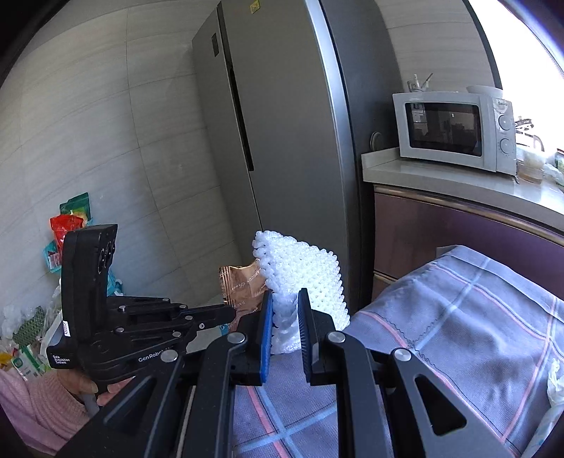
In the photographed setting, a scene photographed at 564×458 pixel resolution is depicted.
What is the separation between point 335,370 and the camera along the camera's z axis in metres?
0.066

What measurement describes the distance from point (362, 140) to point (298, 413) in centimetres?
69.0

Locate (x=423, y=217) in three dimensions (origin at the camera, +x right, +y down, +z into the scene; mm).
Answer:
(387, -74, 509)

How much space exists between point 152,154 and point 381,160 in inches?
45.53

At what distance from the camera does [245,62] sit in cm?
61.1

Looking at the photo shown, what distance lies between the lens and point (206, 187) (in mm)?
1257

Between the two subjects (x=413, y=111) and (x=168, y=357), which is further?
(x=413, y=111)

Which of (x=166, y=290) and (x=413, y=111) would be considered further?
(x=166, y=290)

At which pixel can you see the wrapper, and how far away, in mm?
(243,292), 202 mm

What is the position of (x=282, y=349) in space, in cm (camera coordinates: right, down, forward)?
(-0.1, 6.8, 12.8)

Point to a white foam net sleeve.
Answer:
[303, 271]

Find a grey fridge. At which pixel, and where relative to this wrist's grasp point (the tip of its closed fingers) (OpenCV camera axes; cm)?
(282, 141), offset (-0.6, -39.0, 55.8)

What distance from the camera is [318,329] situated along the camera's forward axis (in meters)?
0.086

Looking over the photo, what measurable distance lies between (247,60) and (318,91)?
38.7cm

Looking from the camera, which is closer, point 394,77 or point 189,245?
point 394,77

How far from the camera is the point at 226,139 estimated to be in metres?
0.986

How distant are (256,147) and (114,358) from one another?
2.830 ft

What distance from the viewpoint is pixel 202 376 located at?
56mm

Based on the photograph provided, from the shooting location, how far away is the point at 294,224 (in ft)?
2.794

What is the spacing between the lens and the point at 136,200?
101.3 cm
